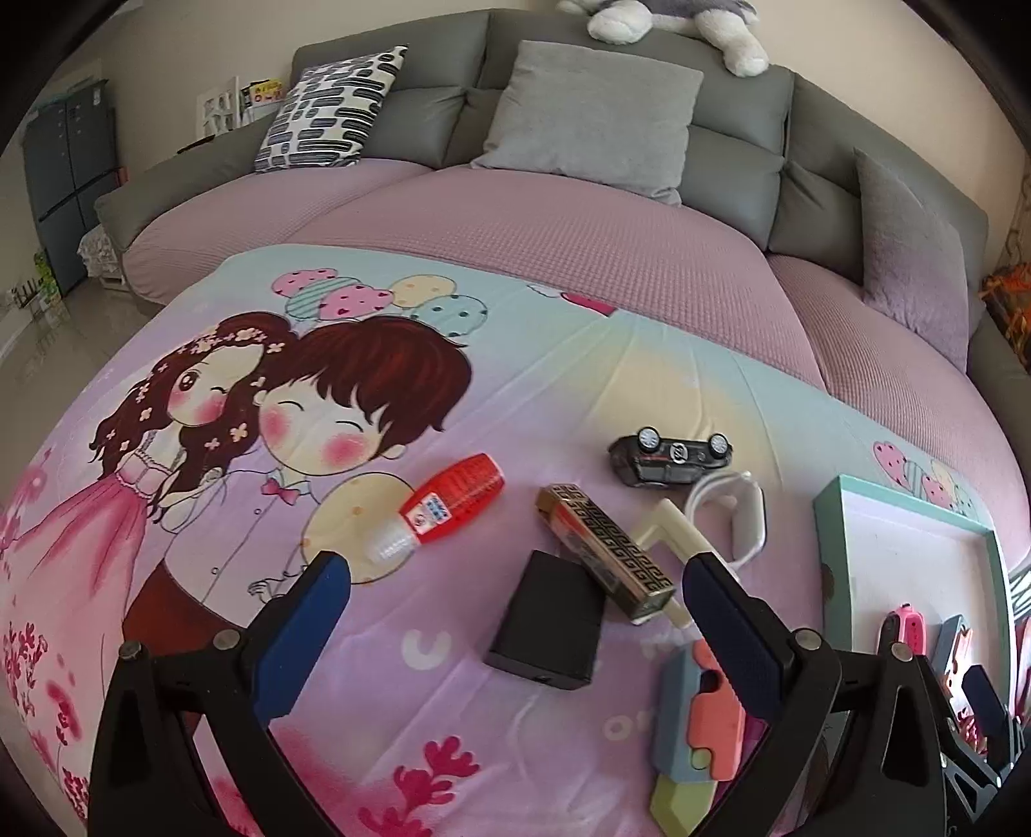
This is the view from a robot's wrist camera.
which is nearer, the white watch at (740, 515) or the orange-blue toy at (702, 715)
orange-blue toy
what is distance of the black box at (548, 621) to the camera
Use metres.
0.146
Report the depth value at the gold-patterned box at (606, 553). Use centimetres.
15.4
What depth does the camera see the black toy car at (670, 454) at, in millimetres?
199
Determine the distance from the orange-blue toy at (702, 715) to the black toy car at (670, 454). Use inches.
5.2
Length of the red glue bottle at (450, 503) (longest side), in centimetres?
7.7
